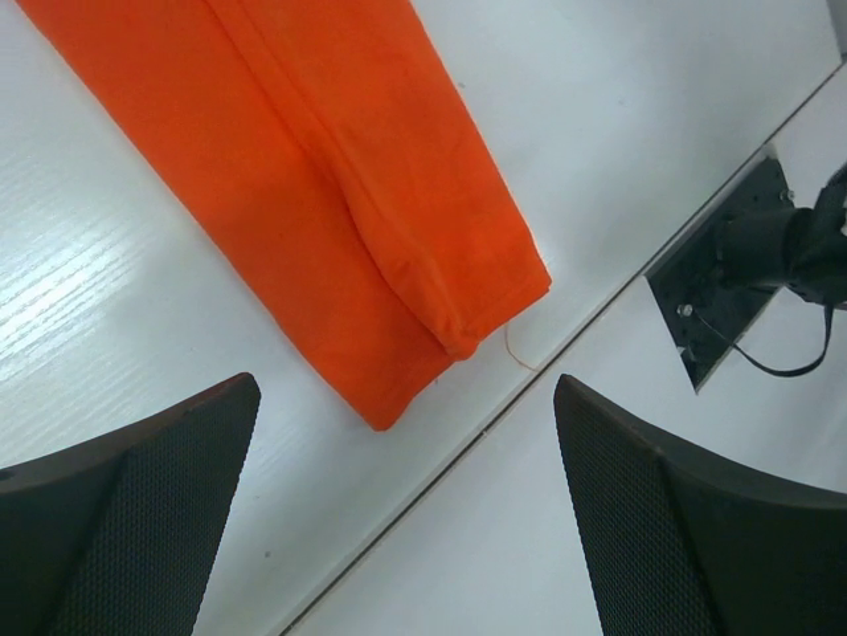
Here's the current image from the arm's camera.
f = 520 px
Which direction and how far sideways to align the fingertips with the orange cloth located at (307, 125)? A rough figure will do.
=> 6cm left.
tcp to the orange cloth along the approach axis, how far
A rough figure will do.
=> Approx. 18cm.
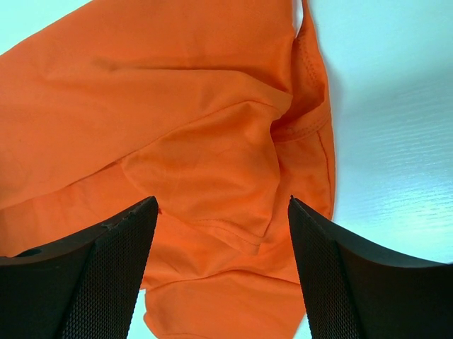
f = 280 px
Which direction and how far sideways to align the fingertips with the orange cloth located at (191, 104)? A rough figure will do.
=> 3cm left.
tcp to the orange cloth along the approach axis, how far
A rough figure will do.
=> Approx. 10cm.
